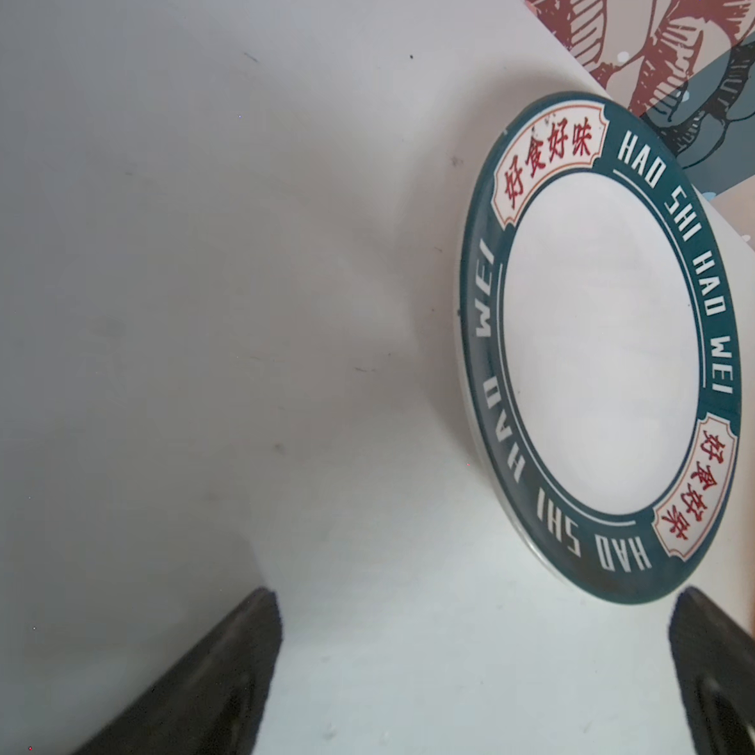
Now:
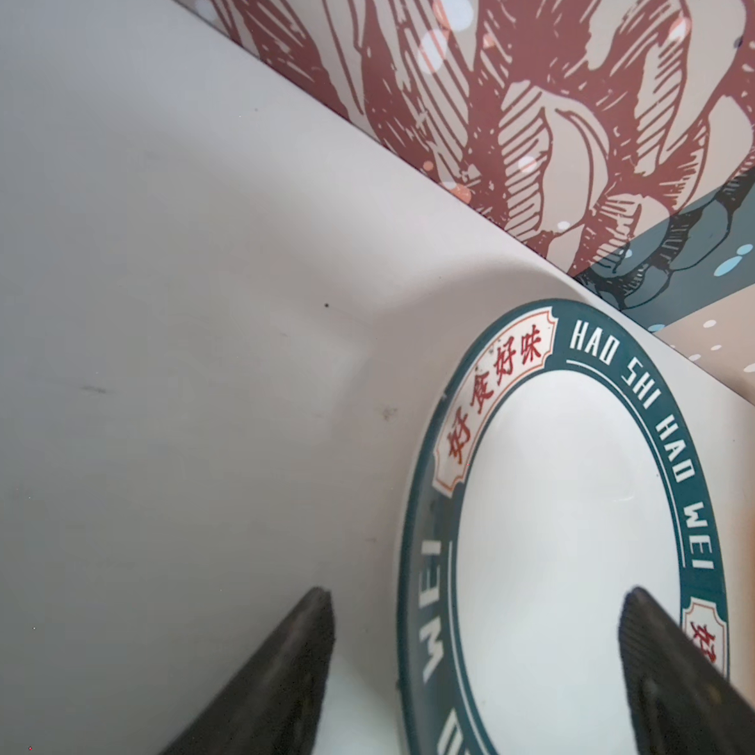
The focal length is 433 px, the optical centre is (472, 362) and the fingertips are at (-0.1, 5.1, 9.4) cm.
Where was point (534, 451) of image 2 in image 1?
[577, 245]
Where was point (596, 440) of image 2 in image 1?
[636, 264]
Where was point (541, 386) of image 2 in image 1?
[588, 187]
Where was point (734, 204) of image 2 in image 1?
out of view
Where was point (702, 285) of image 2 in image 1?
out of view
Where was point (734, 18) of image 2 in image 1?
out of view
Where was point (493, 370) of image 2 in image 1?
[547, 143]
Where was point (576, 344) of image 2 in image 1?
[623, 156]
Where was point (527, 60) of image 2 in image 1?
out of view
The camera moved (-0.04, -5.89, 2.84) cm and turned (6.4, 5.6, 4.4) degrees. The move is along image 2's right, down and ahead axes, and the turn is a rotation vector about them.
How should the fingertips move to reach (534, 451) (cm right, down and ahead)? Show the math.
Match in image 1: (577, 245)
Lens distortion: small, but non-square pixels can throw off triangulation
Estimated depth ≈ 15.0 cm
Right of the camera ≈ 2.1 cm
Down from the camera ≈ 2.9 cm
Offset = (right, down, depth) - fingertips = (2.1, 2.9, 15.0) - (-0.1, 5.1, 9.4) = (2.2, -2.2, 5.6) cm
Between the fingers? no
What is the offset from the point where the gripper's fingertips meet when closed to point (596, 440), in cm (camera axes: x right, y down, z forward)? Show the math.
Match in image 1: (636, 264)
Lens distortion: small
Without the rotation = (636, 264) rotated by (-6.4, -5.6, -4.4) degrees = (581, 306)
Shift in y = 306 - 440 = -134 px
Pixels from centre = 306 - 362 = -56 px
Depth = (focal length · move down - pixels from centre · move ahead) / shift = (433 · (-5.89) - (-56) · 2.84) / (-134) = (-2550.37 - (-159.04)) / (-134) = -2391.33 / (-134) = 17.8 cm
Right of the camera ≈ 5.1 cm
Down from the camera ≈ 3.0 cm
Offset = (right, down, depth) - fingertips = (5.1, 3.0, 17.8) - (-0.1, 5.1, 9.4) = (5.2, -2.1, 8.4) cm
Between the fingers? no
